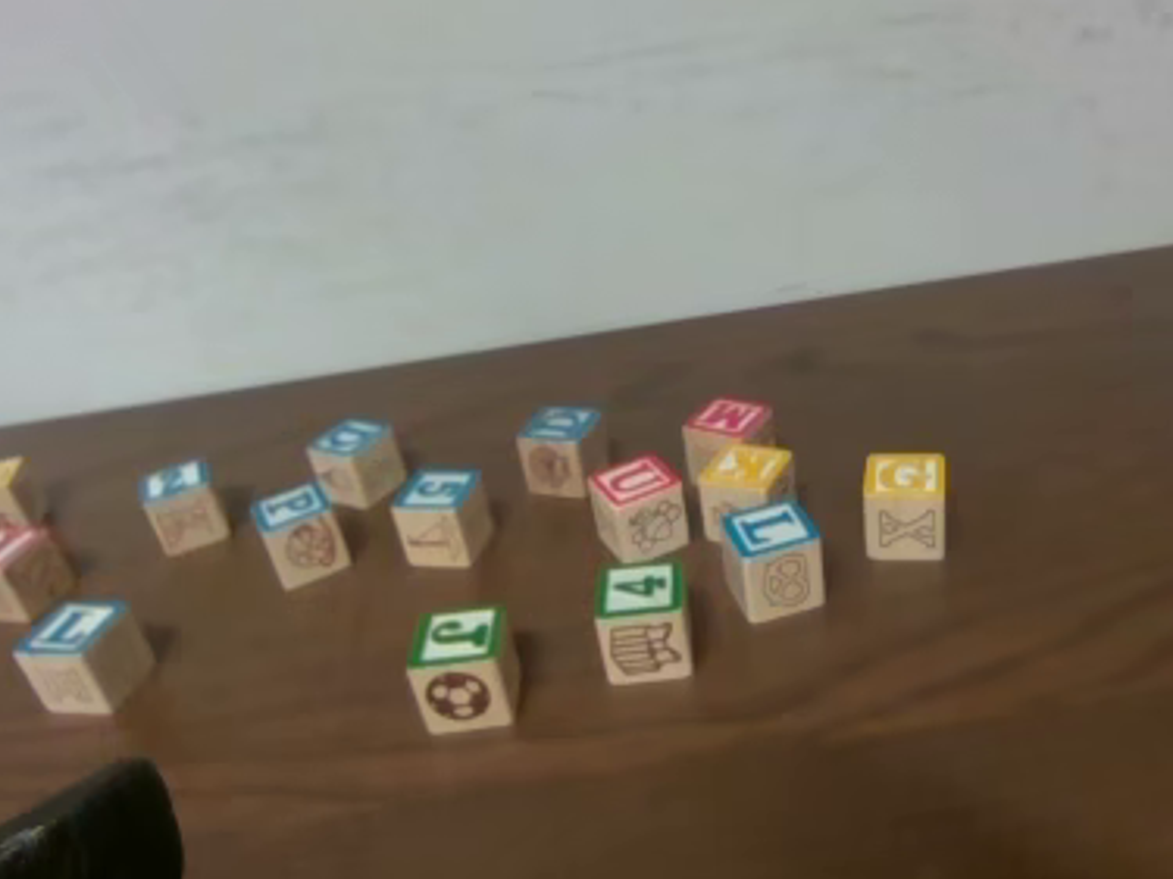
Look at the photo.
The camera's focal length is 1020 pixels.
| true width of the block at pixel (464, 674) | 3.5 centimeters. |
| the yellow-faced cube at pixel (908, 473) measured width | 3.0 centimeters. |
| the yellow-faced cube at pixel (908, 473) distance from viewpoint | 39.1 centimeters. |
